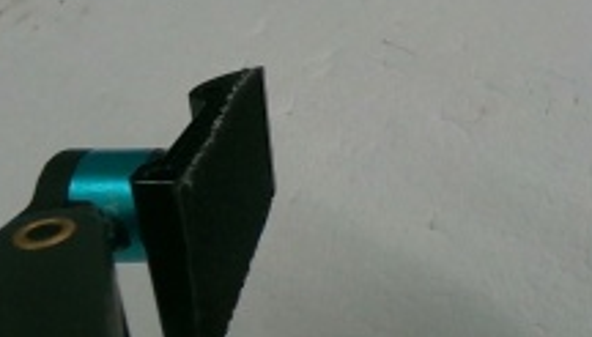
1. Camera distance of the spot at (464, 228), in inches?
5.9 inches
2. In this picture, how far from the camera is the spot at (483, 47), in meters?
0.192 meters
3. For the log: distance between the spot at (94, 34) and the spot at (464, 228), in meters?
0.149 meters
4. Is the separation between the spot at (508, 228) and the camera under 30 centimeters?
yes
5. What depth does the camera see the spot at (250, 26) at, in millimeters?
215 millimeters
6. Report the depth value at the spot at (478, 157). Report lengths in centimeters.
16.4 centimeters
